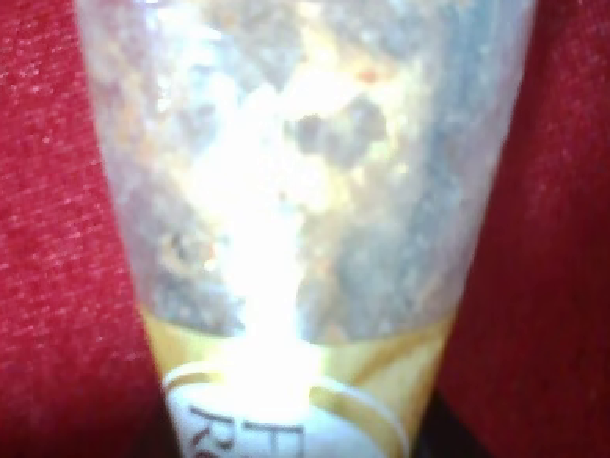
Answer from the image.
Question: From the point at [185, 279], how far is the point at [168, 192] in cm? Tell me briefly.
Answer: Approximately 0.7 centimeters.

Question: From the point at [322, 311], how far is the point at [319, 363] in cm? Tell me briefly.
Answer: Approximately 0.4 centimeters.

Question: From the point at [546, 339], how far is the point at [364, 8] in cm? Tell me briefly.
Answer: Approximately 6.9 centimeters.

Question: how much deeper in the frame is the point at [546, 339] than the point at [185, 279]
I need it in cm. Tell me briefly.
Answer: The point at [546, 339] sits 5.3 centimeters further back.

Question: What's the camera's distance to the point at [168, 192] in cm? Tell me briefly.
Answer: Around 7.9 centimeters.

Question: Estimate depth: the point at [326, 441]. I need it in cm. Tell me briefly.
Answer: It's 7.6 centimeters away.

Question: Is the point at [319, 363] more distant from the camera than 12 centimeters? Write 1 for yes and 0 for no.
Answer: 0

